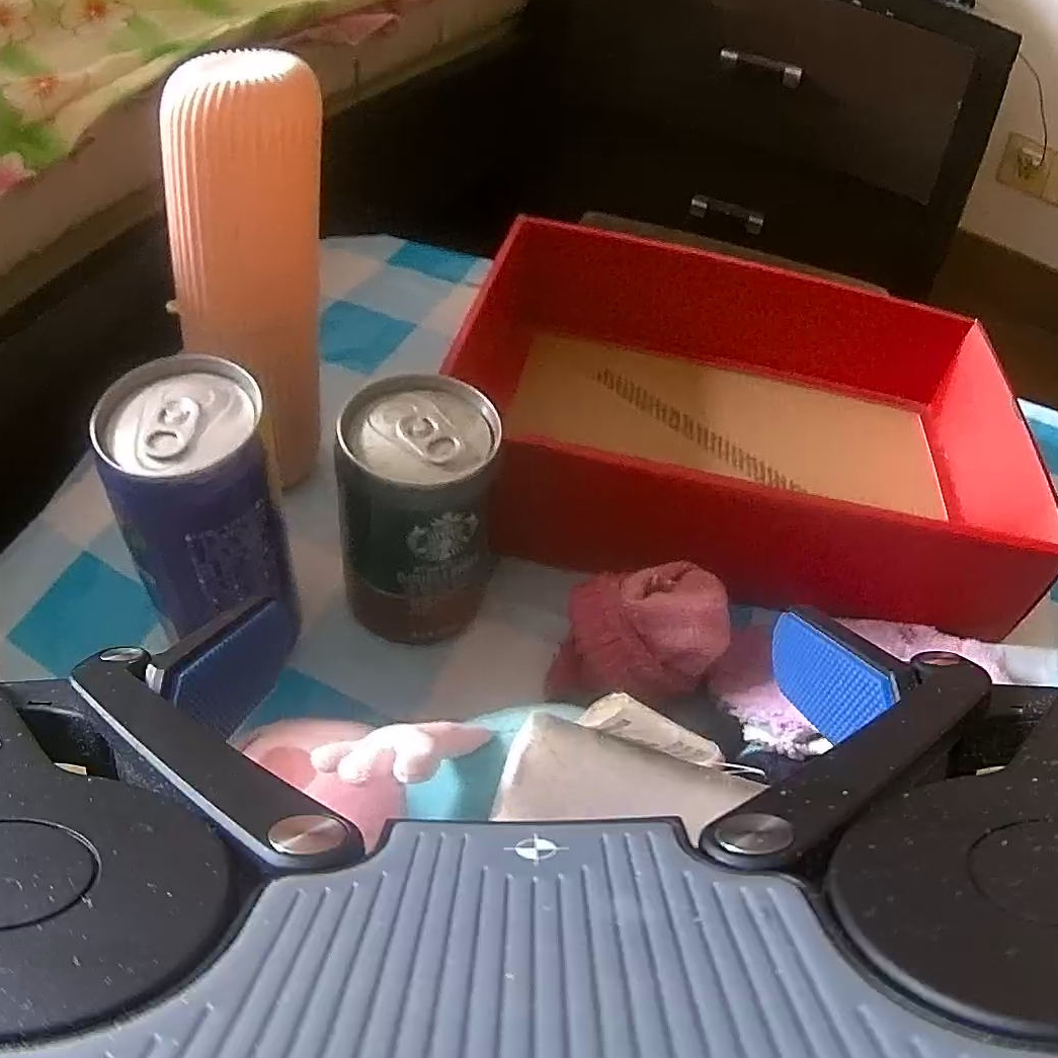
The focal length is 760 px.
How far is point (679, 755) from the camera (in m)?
0.166
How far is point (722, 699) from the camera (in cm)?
24.1
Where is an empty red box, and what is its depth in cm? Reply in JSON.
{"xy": [750, 412], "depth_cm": 41.2}
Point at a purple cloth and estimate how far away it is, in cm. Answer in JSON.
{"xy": [750, 701], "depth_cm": 23.7}
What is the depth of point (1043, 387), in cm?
97.5
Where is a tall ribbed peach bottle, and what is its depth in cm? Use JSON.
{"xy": [244, 250], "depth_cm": 24.6}
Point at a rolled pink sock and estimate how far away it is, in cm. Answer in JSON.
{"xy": [644, 630], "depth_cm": 24.9}
